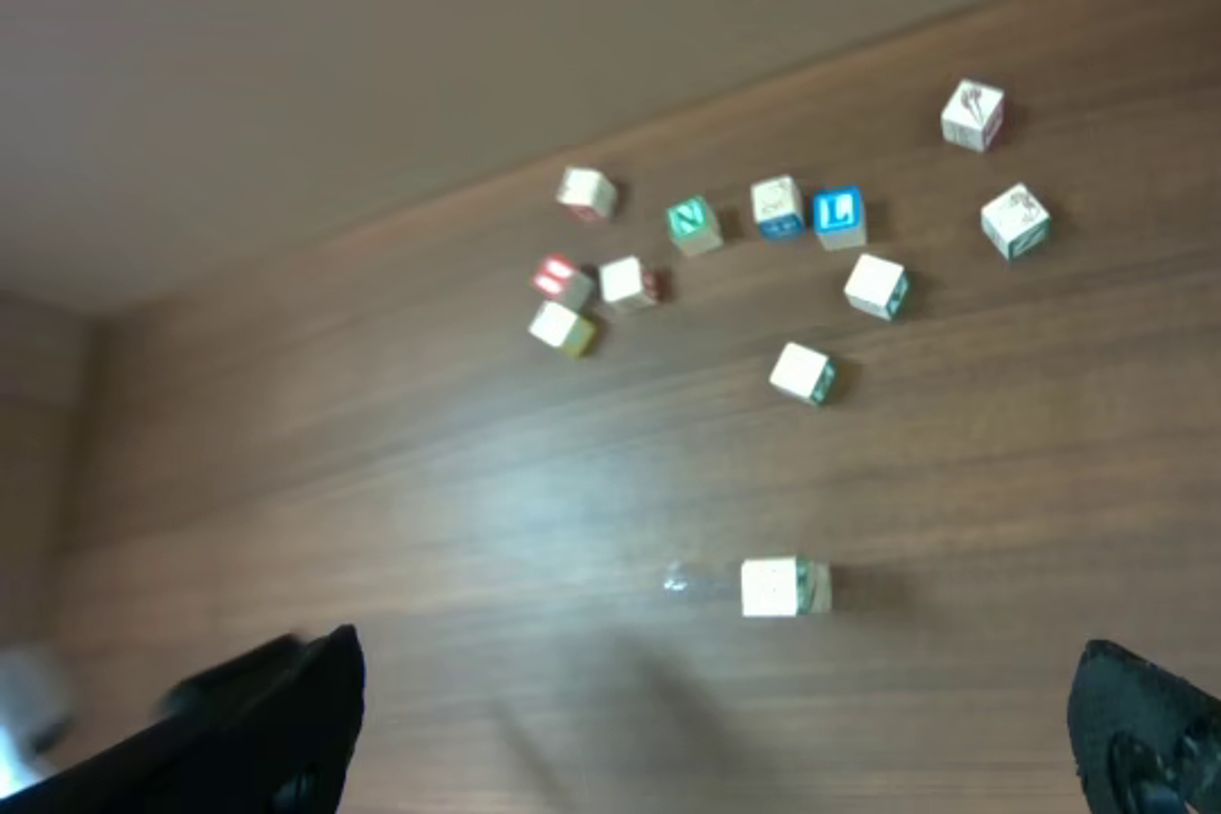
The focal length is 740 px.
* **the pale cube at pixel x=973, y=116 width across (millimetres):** 38
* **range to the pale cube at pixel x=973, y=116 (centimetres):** 49
